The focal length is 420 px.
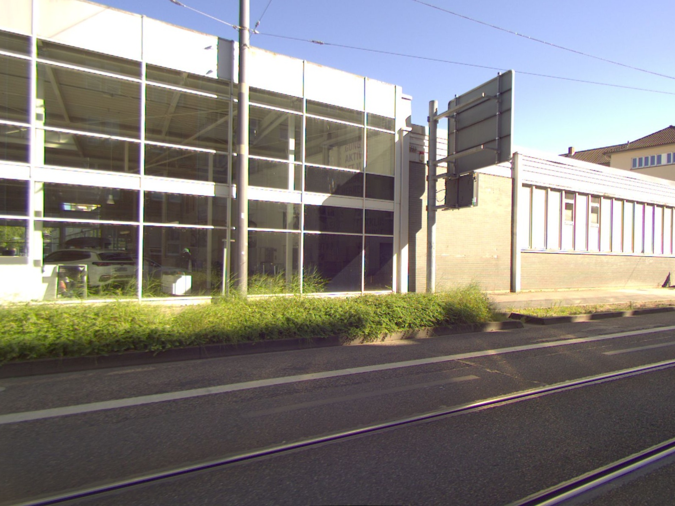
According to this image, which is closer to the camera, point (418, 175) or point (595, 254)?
point (418, 175)

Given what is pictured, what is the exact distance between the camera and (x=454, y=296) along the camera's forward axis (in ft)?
30.4

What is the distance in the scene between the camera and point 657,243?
2281 cm

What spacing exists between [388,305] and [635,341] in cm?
456

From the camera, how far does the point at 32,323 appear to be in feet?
19.1

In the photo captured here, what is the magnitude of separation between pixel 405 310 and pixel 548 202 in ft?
43.8

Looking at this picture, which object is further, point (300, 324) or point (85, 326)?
point (300, 324)

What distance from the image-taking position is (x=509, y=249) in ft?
56.0

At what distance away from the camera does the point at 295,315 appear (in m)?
7.40

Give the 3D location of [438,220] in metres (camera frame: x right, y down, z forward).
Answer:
(3.79, -1.18, 15.32)

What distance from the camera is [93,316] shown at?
6.17 m

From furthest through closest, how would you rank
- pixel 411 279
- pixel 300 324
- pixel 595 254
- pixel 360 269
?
1. pixel 595 254
2. pixel 411 279
3. pixel 360 269
4. pixel 300 324

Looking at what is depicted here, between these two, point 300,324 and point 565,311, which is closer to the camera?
point 300,324

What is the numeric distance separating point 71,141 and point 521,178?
20.8 meters

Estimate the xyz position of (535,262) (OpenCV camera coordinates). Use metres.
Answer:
(8.80, 0.40, 17.89)

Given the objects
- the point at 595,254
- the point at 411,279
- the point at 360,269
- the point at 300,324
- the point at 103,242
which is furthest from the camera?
the point at 595,254

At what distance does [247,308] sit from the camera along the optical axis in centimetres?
733

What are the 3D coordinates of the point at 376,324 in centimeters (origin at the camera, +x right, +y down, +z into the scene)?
(75, 130, 782)

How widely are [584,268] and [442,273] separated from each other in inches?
356

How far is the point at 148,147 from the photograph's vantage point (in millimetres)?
21515

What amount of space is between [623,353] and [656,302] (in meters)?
8.89

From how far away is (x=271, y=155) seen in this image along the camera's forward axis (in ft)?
40.3

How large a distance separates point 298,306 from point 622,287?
18361mm
